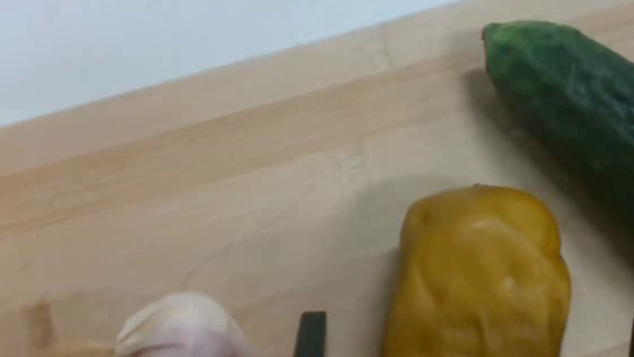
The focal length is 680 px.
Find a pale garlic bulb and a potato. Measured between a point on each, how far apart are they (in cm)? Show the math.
Pale garlic bulb: at (181, 351), depth ≈ 20.3 cm
Potato: at (476, 306), depth ≈ 19.4 cm
Offset across the image ≈ 8.7 cm
Depth offset = 20.3 − 19.4 = 0.9 cm
Straight-line distance = √(offset across the image² + depth offset²) = √(8.7² + 0.9²) = 8.7 cm
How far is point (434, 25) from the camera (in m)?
0.274
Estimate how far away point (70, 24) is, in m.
0.279
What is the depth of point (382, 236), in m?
0.252
